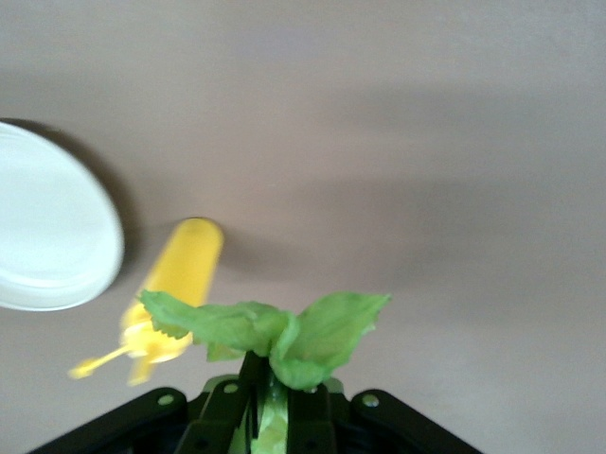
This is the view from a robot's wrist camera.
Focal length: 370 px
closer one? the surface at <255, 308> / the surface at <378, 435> The surface at <378, 435>.
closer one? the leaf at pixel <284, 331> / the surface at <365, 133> The leaf at pixel <284, 331>.
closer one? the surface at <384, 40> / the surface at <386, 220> The surface at <384, 40>.
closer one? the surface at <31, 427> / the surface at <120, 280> The surface at <120, 280>.
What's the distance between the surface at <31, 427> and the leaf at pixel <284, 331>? 57 centimetres.
